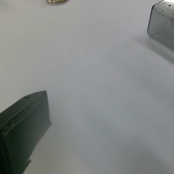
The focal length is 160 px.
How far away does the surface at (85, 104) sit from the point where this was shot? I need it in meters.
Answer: Depth: 0.169 m.
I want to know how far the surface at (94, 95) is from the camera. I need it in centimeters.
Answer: Maybe 17.4 cm.
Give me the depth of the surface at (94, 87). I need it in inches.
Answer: Close to 7.1 in.
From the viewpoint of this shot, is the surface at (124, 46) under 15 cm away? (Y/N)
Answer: N
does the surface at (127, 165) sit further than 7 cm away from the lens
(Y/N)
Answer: Y
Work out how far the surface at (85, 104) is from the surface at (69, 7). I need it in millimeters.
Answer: Straight line: 199 mm.
